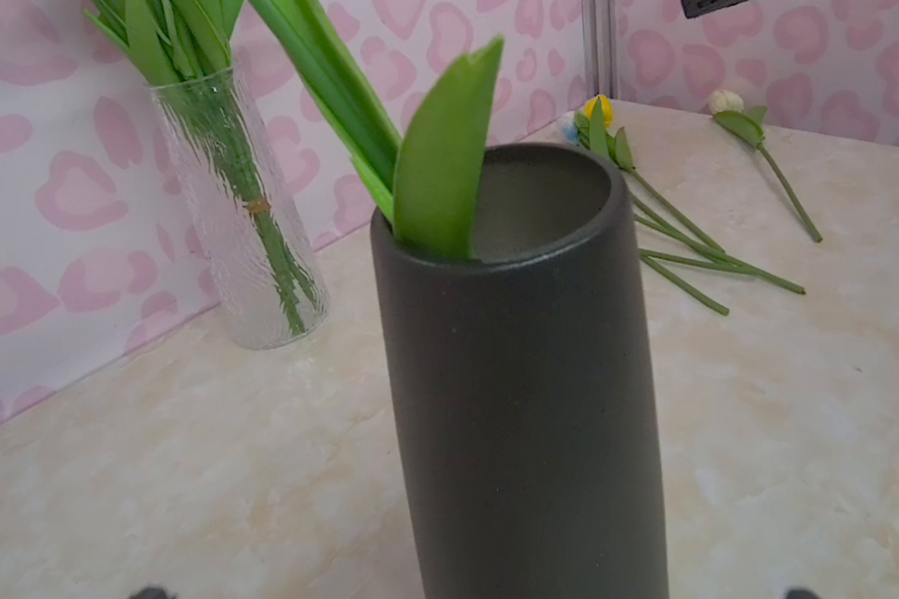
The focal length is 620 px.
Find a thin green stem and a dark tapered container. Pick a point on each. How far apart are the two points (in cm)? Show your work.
Thin green stem: pixel (760, 147), depth ~ 62.8 cm
Dark tapered container: pixel (519, 355), depth ~ 14.6 cm
Gap across the image ~ 31.4 cm
Depth gap = 62.8 - 14.6 = 48.2 cm
Distance = sqrt(gap across the image**2 + depth gap**2) = sqrt(31.4**2 + 48.2**2) = 57.5 cm
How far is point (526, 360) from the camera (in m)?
0.15
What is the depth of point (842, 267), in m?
0.46
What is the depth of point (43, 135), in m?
0.48
